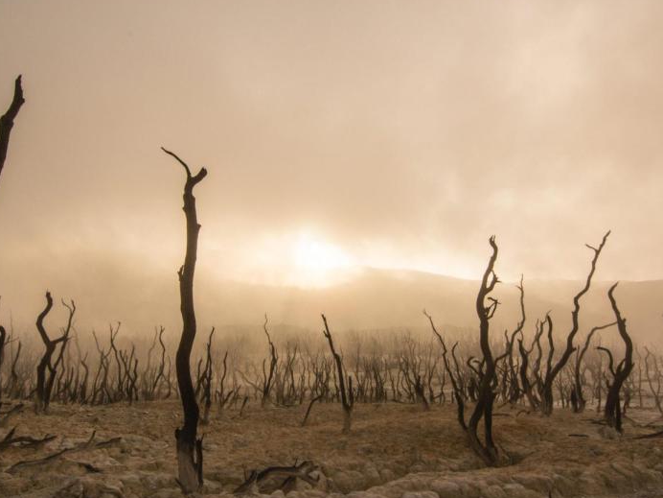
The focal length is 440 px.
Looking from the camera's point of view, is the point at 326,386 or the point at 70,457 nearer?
the point at 70,457

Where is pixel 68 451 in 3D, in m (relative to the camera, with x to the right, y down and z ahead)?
(-3.75, 2.88, 6.08)

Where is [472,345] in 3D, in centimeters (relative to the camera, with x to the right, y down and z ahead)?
(1339, 929, 4273)

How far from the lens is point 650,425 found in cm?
1006

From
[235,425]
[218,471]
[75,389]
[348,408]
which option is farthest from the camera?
[75,389]

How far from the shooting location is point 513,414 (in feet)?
34.4

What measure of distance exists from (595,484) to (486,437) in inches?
74.8

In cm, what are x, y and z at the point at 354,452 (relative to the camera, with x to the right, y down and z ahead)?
(34, 320, 693)

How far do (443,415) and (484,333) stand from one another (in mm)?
4307

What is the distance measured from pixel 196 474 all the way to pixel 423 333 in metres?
64.5

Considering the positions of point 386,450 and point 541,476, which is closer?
point 541,476

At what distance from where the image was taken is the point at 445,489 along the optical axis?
4.88 meters

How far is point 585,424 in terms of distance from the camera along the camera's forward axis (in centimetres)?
888

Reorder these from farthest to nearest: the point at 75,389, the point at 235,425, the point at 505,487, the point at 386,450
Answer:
the point at 75,389
the point at 235,425
the point at 386,450
the point at 505,487

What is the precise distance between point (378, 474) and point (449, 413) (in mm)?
5292

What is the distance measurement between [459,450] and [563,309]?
81943 mm

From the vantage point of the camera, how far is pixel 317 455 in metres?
6.70

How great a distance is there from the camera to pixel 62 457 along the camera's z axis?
5757 mm

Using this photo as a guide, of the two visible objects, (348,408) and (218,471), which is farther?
(348,408)

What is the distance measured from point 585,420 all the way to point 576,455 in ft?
11.4

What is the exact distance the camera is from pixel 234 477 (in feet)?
18.9

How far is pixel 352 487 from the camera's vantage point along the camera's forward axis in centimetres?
579

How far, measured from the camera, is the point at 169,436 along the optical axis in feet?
27.6
